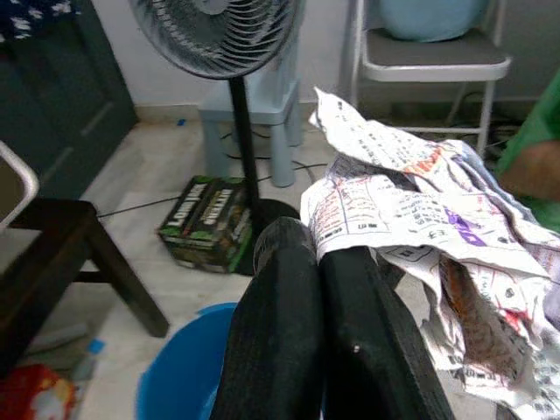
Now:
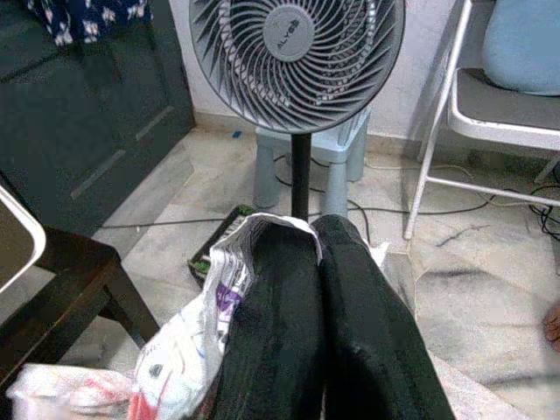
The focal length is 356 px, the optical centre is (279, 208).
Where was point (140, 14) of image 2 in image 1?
[67, 11]
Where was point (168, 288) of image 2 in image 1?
[142, 263]
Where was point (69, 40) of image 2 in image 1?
[2, 40]
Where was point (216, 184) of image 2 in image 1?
[169, 168]
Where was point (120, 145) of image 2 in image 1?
[67, 142]
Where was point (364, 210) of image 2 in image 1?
[308, 167]
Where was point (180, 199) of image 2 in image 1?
[137, 186]
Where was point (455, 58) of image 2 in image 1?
[361, 20]
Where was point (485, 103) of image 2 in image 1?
[390, 53]
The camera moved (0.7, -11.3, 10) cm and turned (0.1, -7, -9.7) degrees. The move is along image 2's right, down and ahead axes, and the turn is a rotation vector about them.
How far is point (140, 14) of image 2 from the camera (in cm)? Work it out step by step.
Same point in image 1: (67, 11)
Lens distortion: small
With the camera's turn undone = (67, 11) rotated by (-0.1, 7, 9.7) degrees = (155, -5)
Disparity in y = -5 - 14 = -19 px
Pixels from centre = -5 - 208 = -213 px
Depth = (focal length · move down - pixels from centre · move ahead) / disparity = (356 · (-11.3) - (-213) · 10) / (-19) = (-4022.8 - (-2130)) / (-19) = -1892.8 / (-19) = 99.6 cm
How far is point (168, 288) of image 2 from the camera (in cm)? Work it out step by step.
Same point in image 1: (142, 263)
Lens distortion: small
With the camera's turn undone = (142, 263) rotated by (-0.1, 7, 9.7) degrees = (183, 242)
Disparity in y = 242 - 288 = -46 px
Pixels from centre = 242 - 208 = 34 px
Depth = (focal length · move down - pixels from centre · move ahead) / disparity = (356 · (-11.3) - 34 · 10) / (-46) = (-4022.8 - 340) / (-46) = -4362.8 / (-46) = 94.8 cm
